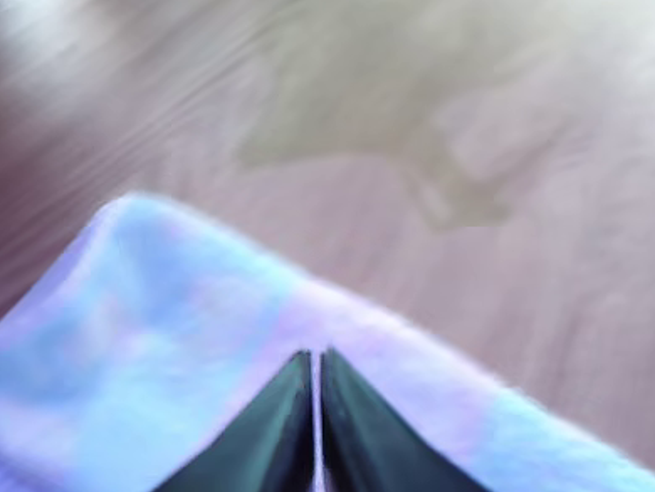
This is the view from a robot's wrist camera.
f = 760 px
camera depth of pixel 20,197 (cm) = 31.3
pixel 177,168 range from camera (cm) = 33.5
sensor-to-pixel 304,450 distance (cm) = 11.2
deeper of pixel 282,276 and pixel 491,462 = pixel 282,276
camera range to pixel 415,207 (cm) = 33.9
